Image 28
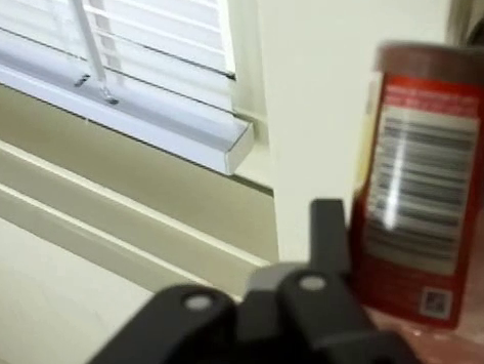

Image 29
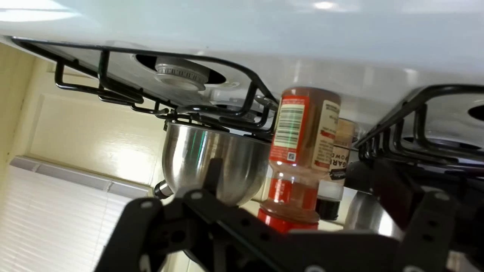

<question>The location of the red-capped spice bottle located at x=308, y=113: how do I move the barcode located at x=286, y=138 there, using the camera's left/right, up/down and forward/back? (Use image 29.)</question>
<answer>Right: 0.015 m, up: 0.017 m, back: 0.004 m.</answer>
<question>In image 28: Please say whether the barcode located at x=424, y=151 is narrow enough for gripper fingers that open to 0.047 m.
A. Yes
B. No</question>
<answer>A.</answer>
